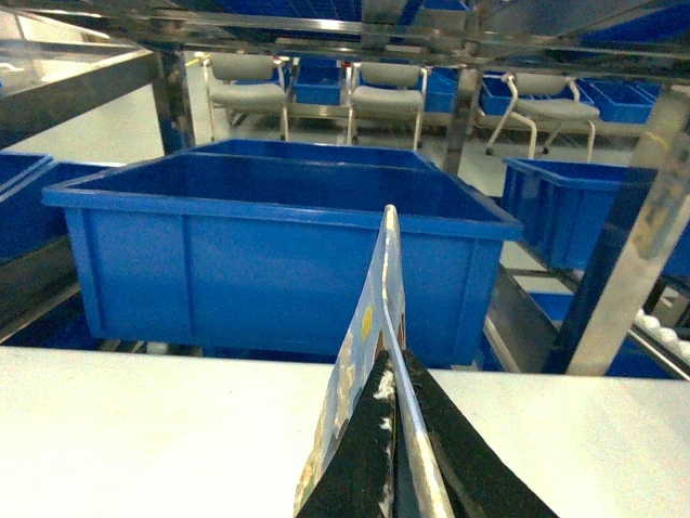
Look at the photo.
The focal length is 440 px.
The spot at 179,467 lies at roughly 13 inches from the camera.
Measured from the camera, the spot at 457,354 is 19 inches away.
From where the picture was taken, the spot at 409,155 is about 41 inches away.
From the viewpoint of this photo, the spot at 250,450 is 13 inches away.
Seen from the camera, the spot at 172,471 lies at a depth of 12 inches.
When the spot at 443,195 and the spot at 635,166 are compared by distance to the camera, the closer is the spot at 635,166.
